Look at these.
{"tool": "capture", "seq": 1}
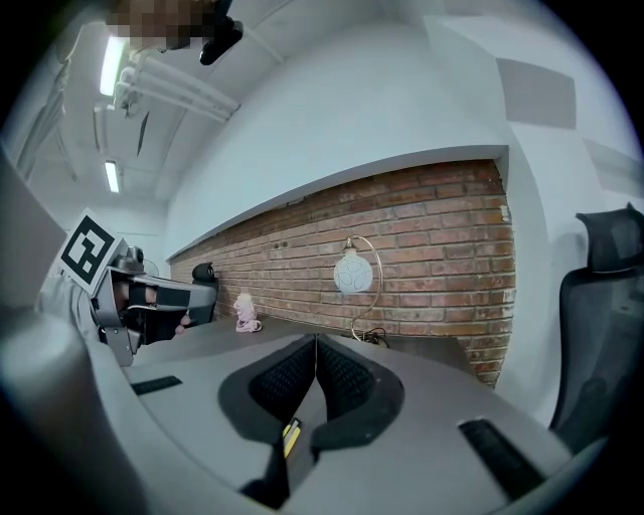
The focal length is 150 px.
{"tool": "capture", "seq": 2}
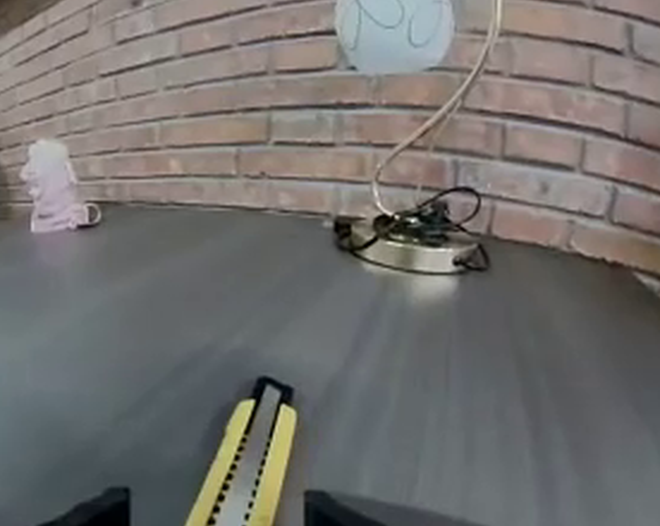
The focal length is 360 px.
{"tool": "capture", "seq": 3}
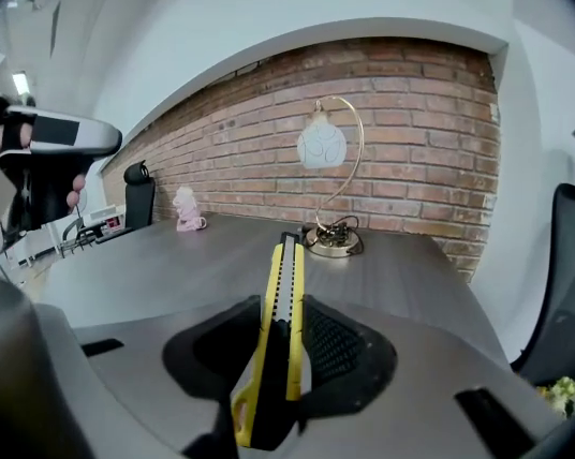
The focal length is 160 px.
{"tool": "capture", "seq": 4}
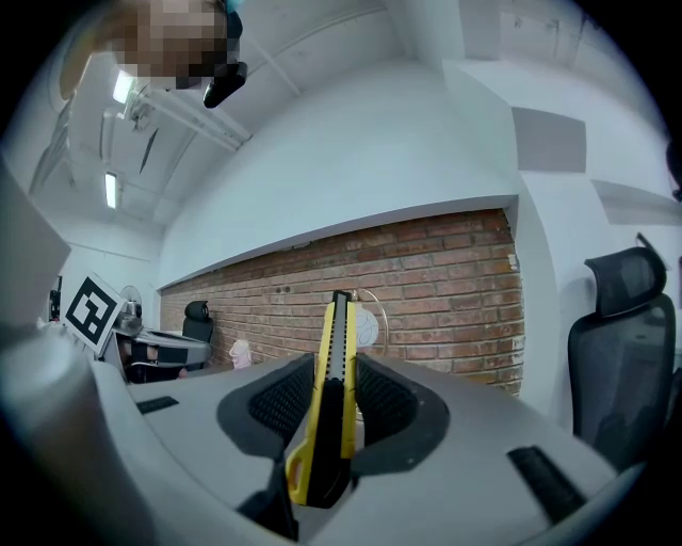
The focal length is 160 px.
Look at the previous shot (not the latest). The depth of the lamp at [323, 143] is 34.4 centimetres.
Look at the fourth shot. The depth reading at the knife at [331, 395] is 9.6 centimetres.
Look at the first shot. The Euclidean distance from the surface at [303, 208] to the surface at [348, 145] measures 38.7 centimetres.
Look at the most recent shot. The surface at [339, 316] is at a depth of 13.3 centimetres.
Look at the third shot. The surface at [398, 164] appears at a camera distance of 44.0 centimetres.
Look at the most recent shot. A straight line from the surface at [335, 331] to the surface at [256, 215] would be 98.0 centimetres long.
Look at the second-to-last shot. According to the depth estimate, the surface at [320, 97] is 45.7 centimetres from the camera.
